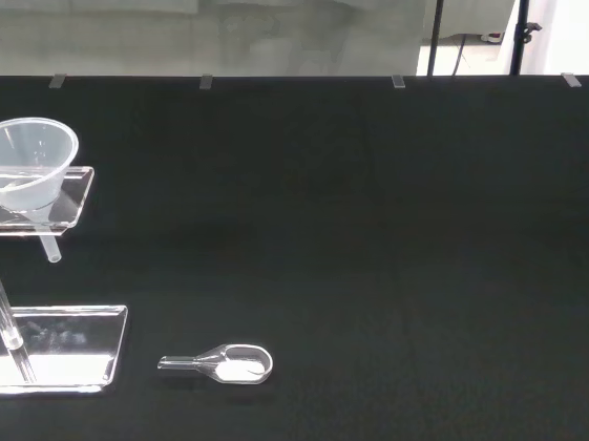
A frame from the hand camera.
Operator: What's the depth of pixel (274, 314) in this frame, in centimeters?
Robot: It's about 65.5 cm away.
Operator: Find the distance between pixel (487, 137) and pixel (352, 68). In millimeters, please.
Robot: I'd say 574 mm.
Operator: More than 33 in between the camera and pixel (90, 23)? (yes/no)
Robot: yes
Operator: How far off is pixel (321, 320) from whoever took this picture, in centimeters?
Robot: Roughly 65.1 cm from the viewpoint.
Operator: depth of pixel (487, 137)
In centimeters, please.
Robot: Depth: 92.6 cm.
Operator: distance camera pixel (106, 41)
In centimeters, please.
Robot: It's about 133.8 cm away.
